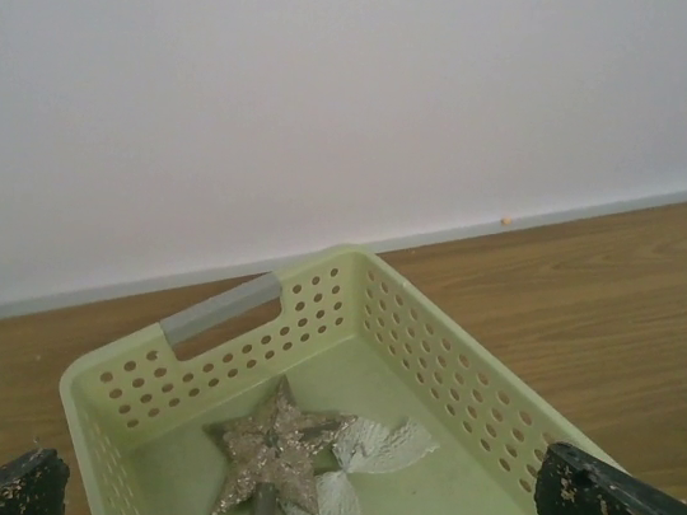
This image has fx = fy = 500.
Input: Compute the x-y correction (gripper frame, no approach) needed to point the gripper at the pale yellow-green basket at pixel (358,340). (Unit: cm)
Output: right: 4.7 cm; down: 12.3 cm
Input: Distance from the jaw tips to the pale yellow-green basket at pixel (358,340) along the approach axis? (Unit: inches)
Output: 10.4 in
